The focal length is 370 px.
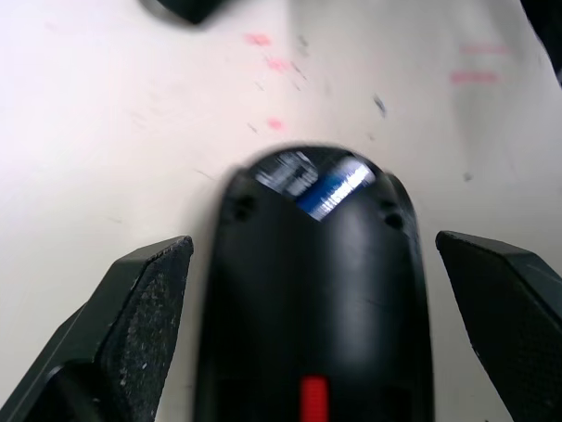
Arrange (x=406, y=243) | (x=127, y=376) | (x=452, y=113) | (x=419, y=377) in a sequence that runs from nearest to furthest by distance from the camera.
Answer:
(x=127, y=376) < (x=419, y=377) < (x=406, y=243) < (x=452, y=113)

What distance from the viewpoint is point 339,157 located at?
122 millimetres

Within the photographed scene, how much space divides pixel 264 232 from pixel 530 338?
6.4 cm

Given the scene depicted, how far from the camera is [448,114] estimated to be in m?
0.163

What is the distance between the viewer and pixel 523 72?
17.7 cm

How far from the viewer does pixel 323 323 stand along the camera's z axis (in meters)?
0.090

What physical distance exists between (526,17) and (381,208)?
0.563 ft

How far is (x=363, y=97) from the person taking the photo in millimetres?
166

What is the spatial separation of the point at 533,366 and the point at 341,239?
0.168ft

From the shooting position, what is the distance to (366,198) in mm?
116

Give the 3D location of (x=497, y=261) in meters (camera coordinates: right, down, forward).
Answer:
(0.044, 0.010, 0.074)

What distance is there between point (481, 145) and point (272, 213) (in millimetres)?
105

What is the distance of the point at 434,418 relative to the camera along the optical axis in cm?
8.8

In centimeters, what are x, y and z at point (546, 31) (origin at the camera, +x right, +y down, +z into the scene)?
(13.9, -9.4, 18.8)

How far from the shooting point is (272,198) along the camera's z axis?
10.8 centimetres

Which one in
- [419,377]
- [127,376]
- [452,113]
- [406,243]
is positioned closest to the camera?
[127,376]

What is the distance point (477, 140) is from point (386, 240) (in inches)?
3.20

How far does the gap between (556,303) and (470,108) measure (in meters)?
0.128

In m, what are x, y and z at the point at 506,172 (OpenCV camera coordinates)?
(0.092, -0.015, 0.148)

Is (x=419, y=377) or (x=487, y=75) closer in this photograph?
(x=419, y=377)

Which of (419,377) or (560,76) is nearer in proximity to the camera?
(419,377)

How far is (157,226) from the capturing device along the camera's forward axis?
0.424ft

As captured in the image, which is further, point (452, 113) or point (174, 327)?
point (452, 113)
